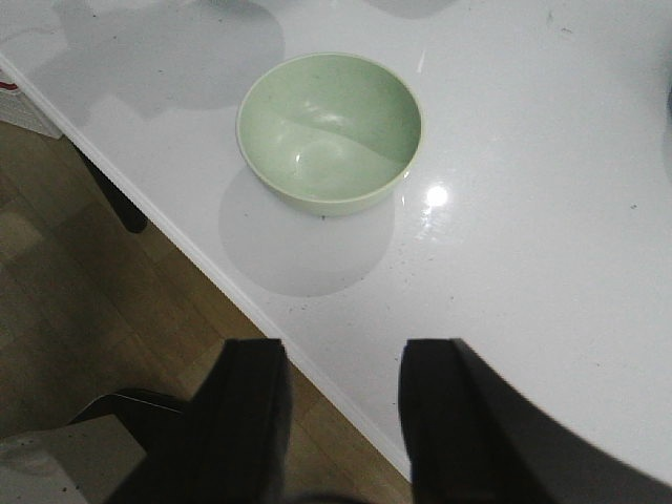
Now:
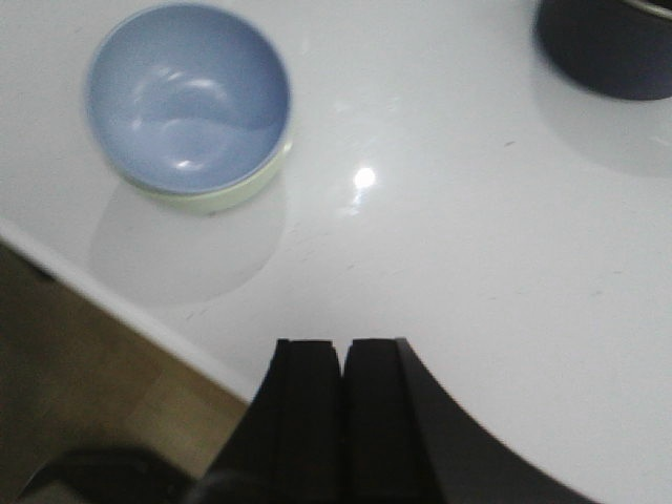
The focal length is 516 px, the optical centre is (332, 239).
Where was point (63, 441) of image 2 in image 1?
[120, 380]
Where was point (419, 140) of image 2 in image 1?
[539, 184]
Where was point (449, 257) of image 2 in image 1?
[549, 309]
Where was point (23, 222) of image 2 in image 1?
[156, 190]
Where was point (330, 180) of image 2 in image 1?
[442, 207]
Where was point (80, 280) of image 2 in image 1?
[197, 255]
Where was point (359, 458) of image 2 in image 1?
on the gripper
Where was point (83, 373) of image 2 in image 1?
[149, 322]
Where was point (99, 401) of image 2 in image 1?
[158, 351]
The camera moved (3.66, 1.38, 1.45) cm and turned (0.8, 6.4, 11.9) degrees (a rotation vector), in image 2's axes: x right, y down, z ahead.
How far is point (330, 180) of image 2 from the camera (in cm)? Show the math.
Match in image 1: (442, 207)
Lens distortion: small
With the camera's turn undone = (442, 207) rotated by (-0.8, -6.4, -11.9) degrees = (375, 199)
Parallax in x = 375 - 330 = 45 px
Pixels from centre = 375 - 332 = 43 px
Depth = (focal length * move right - pixels from centre * move ahead) / parallax = (516 * 3.66 - 43 * 1.45) / 45 = (1888.56 - 62.35) / 45 = 1826.21 / 45 = 40.6 cm
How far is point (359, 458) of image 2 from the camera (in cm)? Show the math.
Match in image 1: it moves with the camera, so can't triangulate
Depth ≈ 8.0 cm
